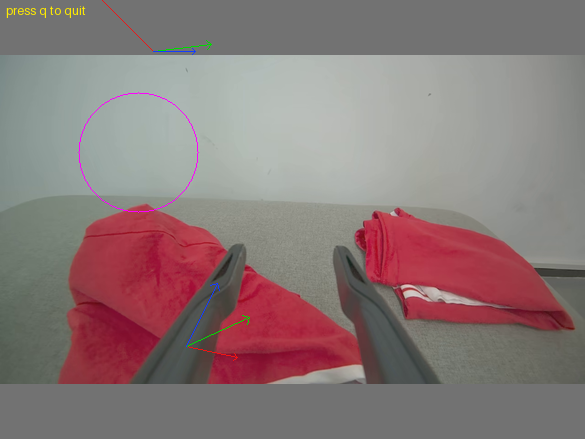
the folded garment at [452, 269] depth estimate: 26.2 cm
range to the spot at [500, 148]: 53.8 cm
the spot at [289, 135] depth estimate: 57.2 cm
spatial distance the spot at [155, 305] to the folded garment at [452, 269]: 30.8 cm
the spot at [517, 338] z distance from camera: 21.8 cm
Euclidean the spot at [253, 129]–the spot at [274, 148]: 7.1 cm
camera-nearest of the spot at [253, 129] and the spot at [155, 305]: the spot at [155, 305]
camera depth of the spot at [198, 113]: 56.1 cm
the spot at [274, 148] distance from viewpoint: 59.3 cm
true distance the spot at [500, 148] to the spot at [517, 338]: 52.4 cm
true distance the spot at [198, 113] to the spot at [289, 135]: 23.6 cm
